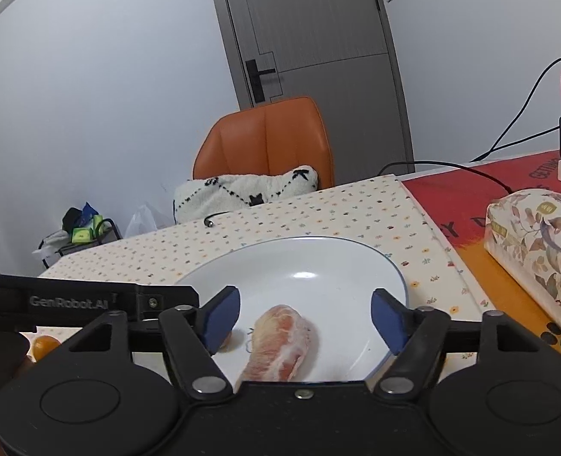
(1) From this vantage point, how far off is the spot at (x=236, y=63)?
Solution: Approximately 150.0 centimeters.
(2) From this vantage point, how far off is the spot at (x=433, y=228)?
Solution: Approximately 31.8 centimeters.
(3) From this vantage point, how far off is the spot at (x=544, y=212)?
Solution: Approximately 17.2 centimeters.
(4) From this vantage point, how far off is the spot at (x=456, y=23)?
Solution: Approximately 79.6 centimeters.
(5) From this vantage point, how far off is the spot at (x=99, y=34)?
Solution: Approximately 141.5 centimeters.
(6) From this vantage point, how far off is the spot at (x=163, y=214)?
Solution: Approximately 177.9 centimeters.
